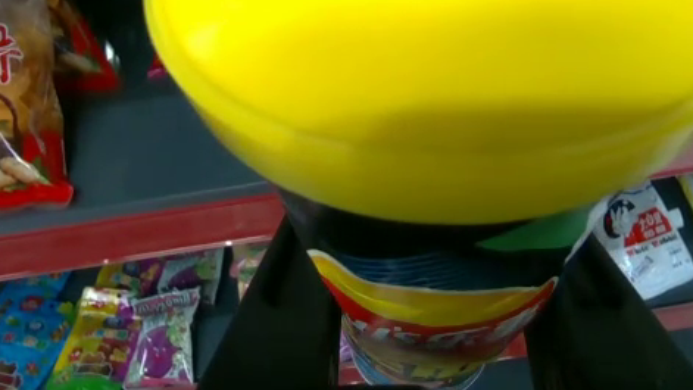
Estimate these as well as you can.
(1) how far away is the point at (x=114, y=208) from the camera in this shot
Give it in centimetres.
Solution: Roughly 40.1 cm from the viewpoint.
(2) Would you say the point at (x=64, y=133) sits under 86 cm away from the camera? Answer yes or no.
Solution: yes
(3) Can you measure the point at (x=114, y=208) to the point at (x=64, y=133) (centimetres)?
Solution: Roughly 12.9 cm in a straight line.
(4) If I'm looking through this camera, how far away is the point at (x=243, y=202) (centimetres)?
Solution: 38.1 cm or so.
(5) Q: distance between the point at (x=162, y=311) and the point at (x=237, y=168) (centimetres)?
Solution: It comes to 46.0 cm.
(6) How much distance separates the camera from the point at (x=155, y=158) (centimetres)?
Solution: Roughly 42.9 cm from the viewpoint.
